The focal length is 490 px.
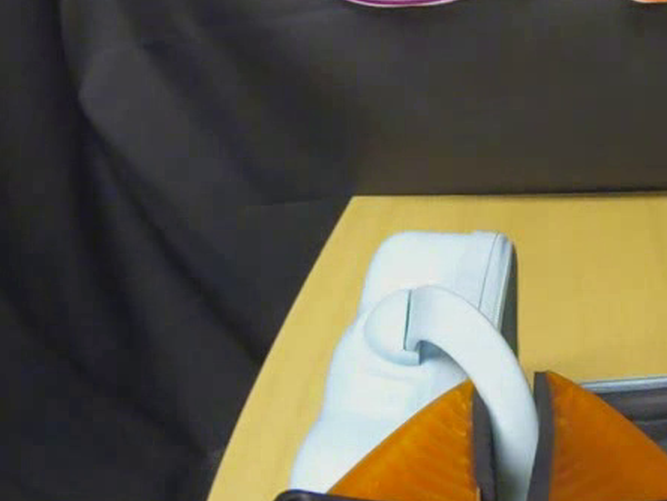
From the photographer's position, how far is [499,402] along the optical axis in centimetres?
11.8

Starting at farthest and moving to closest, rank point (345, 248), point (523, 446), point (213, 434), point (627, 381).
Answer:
point (213, 434) → point (345, 248) → point (627, 381) → point (523, 446)

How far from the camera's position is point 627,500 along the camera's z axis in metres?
0.070

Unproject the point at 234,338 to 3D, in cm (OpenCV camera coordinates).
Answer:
(-21.2, 20.2, 96.3)

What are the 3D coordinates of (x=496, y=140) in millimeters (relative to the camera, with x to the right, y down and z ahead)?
(213, -166, 591)

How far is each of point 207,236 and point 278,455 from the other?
503 mm

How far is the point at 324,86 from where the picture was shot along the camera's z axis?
60.8 centimetres

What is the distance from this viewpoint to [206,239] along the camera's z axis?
33.81 inches

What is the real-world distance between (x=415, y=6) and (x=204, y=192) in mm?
484

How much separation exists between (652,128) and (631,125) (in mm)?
30

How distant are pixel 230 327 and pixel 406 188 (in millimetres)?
494

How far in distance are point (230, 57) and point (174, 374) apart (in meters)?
0.624

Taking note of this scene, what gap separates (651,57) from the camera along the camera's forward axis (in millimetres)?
424

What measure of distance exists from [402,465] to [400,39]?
544 millimetres

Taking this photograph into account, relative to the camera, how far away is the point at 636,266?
1.585 ft

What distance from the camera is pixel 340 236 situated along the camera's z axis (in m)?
0.701

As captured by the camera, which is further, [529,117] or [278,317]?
[278,317]

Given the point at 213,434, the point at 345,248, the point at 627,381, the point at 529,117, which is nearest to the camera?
the point at 627,381

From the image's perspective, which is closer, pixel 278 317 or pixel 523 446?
pixel 523 446

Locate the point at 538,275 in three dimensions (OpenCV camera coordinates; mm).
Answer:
(238, 37, 527)

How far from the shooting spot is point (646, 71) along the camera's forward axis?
438mm

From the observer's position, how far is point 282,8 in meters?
0.536
